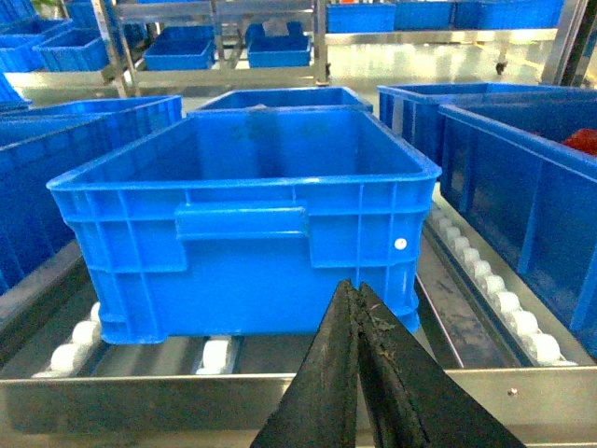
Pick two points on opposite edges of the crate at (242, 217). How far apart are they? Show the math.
Actual span ≈ 29.8 cm
Edges: (68, 225), (429, 209)
Span in pixels = √((429 - 68)² + (225 - 209)²) = 361 px
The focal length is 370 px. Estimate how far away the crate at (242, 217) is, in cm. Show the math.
Depth = focal length × actual span / span in pixels = 370 × 29.8 / 361 = 30.5 cm
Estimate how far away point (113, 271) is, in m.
0.32
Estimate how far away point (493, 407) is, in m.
0.31
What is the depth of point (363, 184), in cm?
28.5
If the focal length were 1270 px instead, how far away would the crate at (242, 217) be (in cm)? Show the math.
Depth = focal length × actual span / span in pixels = 1270 × 29.8 / 361 = 104.8 cm
